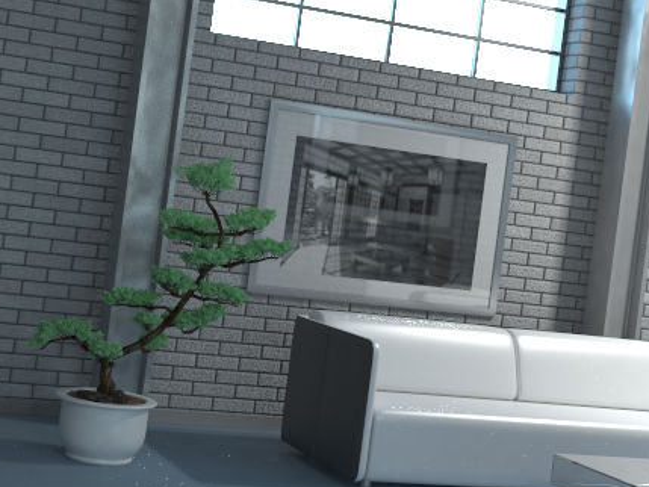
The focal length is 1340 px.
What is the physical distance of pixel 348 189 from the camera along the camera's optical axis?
7.15 metres

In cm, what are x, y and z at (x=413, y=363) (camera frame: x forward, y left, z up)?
(649, -42, -57)

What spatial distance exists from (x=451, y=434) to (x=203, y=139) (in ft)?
6.56

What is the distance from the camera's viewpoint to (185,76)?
21.1 ft

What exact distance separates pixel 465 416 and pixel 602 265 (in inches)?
77.9

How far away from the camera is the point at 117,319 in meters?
6.48

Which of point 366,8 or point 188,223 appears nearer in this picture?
point 188,223

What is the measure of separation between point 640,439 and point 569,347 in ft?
2.38

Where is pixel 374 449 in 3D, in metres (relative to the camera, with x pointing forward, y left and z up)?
(5.78, -0.21, -0.88)

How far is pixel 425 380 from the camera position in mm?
6500

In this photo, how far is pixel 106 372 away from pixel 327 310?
1.23 m

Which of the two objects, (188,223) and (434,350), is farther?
(434,350)

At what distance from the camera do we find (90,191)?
6592 mm

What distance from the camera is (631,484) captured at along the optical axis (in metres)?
5.23

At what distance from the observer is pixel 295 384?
6424 mm

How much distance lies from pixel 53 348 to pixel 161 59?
4.98 ft

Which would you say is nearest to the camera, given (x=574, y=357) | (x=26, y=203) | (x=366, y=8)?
(x=26, y=203)

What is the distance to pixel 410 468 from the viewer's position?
5855 millimetres

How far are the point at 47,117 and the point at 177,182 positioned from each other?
2.44ft

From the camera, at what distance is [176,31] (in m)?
6.49

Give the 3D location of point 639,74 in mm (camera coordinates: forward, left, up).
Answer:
(7492, -1732, 933)

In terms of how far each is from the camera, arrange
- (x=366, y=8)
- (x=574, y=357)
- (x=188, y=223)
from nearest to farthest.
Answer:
(x=188, y=223)
(x=574, y=357)
(x=366, y=8)

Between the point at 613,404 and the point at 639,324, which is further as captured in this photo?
the point at 639,324
